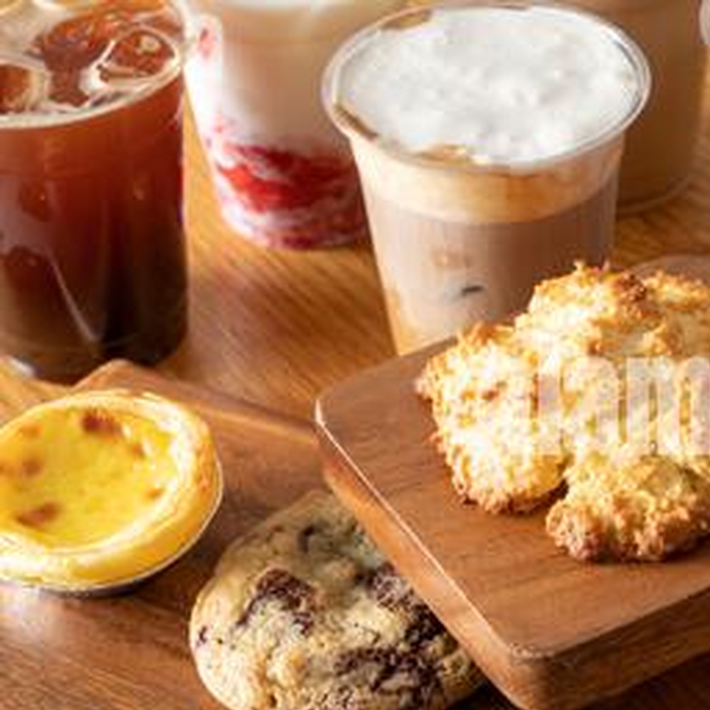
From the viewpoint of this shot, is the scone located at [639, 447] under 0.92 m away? Yes
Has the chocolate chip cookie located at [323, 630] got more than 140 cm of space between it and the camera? No
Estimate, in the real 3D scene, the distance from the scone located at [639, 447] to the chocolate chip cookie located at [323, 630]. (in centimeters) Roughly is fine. That's roughly 9 cm.
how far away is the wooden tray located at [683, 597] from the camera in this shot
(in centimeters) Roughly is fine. It's roughly 68 cm from the lens.
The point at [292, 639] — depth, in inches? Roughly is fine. I'd say 28 in.
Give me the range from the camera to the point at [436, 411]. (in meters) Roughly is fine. Close to 0.73 m.
